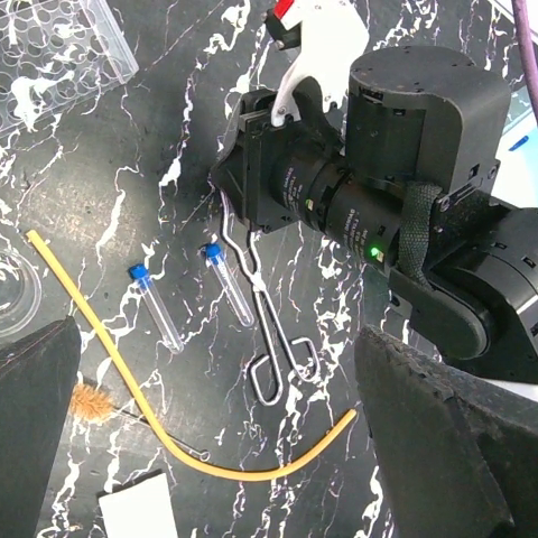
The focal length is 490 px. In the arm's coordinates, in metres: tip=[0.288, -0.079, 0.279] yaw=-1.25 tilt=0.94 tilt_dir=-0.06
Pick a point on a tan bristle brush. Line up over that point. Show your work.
Tan bristle brush: pixel (92, 408)
Going straight down, the gripper lands at: (67, 286)
Error right in the picture ≈ 0.018 m
Error up in the picture ≈ -0.100 m
Picture right, in the arm's axes = (cos(yaw), sin(yaw)) = (cos(-1.25), sin(-1.25)) = (0.315, -0.949)
Picture up, in the arm's axes = (-sin(yaw), cos(yaw)) = (0.949, 0.315)
Move = error right × picture right + error up × picture up = 0.018 × (0.315, -0.949) + (-0.100) × (0.949, 0.315) = (-0.089, -0.049) m
Goal = tip + move = (0.288, -0.079) + (-0.089, -0.049) = (0.199, -0.128) m
Distance to move = √((-0.089)² + (-0.049)²) = 0.102 m
Lined up before the move (within 0.02 m)? 0.102 ≥ 0.02, so no
